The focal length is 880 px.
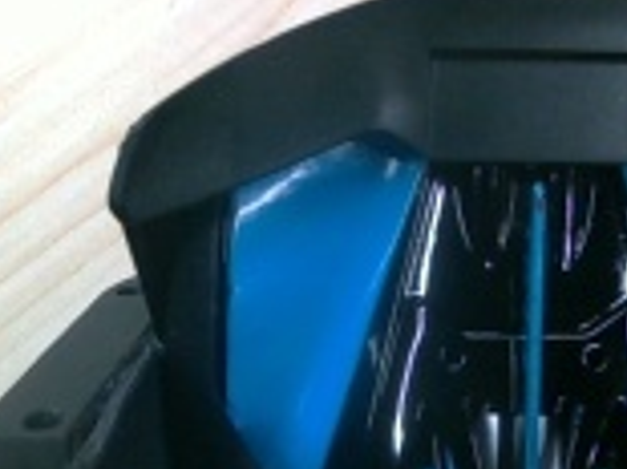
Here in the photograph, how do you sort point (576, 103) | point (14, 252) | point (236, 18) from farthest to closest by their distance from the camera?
point (236, 18)
point (14, 252)
point (576, 103)

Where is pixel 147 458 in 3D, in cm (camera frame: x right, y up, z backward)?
(-1.4, -2.0, -7.8)

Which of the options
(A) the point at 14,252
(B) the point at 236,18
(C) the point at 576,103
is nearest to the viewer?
(C) the point at 576,103

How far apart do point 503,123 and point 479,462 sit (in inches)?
1.14

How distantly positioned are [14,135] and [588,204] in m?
0.210

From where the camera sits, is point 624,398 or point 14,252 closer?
point 624,398

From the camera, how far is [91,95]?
25.6 centimetres

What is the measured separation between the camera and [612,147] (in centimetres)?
6.7

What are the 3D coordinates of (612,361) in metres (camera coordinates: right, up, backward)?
(0.025, -0.011, -0.071)

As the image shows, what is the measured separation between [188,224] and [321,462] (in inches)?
0.91

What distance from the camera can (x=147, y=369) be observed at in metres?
0.079

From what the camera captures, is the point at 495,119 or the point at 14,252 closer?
the point at 495,119

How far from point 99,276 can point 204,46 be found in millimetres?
75

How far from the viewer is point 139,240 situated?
0.245ft

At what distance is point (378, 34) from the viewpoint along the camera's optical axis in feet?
0.226

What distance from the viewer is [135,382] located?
76mm

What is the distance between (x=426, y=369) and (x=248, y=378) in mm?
15

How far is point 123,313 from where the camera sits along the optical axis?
88 mm

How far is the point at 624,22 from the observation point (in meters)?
0.066

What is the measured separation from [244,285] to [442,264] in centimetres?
1.7

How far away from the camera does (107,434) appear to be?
0.071 metres

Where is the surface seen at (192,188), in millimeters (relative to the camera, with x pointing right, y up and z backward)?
(-9, 4, -72)

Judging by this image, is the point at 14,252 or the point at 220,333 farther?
the point at 14,252
